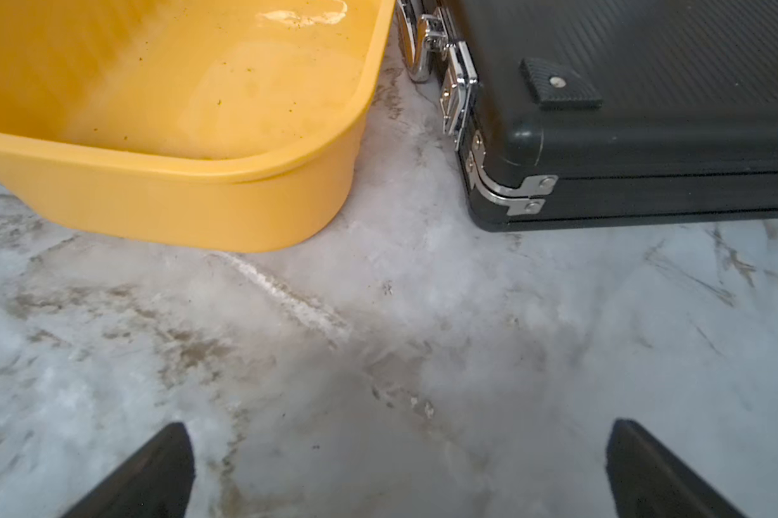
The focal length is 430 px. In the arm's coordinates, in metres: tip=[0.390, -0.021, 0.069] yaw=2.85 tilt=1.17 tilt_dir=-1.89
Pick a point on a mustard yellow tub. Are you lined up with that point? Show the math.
Mustard yellow tub: pixel (147, 68)
Where the gripper would land, going straight down: (394, 490)
Gap right in the image: about -0.143 m
Gap up in the image: about 0.183 m
Image right, in the arm's axes = (cos(yaw), sin(yaw)) = (cos(2.85), sin(2.85)) = (-0.958, 0.287)
Image up, in the arm's axes = (-sin(yaw), cos(yaw)) = (-0.287, -0.958)
Move = gap right * image right + gap up * image up = -0.143 * (-0.958, 0.287) + 0.183 * (-0.287, -0.958) = (0.084, -0.216) m
New position = tip + move = (0.390, -0.021) + (0.084, -0.216) = (0.474, -0.237) m
Distance to move = sqrt(0.084^2 + (-0.216)^2) = 0.232 m
Lined up (within 0.02 m)? 0.232 >= 0.02, so no
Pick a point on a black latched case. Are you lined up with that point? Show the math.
Black latched case: pixel (659, 86)
Where the gripper would land, going straight down: (394, 490)
Gap right in the image: about 0.101 m
Gap up in the image: about 0.122 m
Image right, in the arm's axes = (cos(yaw), sin(yaw)) = (cos(2.85), sin(2.85)) = (-0.958, 0.287)
Image up, in the arm's axes = (-sin(yaw), cos(yaw)) = (-0.287, -0.958)
Move = gap right * image right + gap up * image up = 0.101 * (-0.958, 0.287) + 0.122 * (-0.287, -0.958) = (-0.132, -0.088) m
New position = tip + move = (0.390, -0.021) + (-0.132, -0.088) = (0.258, -0.109) m
Distance to move = sqrt((-0.132)^2 + (-0.088)^2) = 0.159 m
Lined up (within 0.02 m)? 0.159 >= 0.02, so no
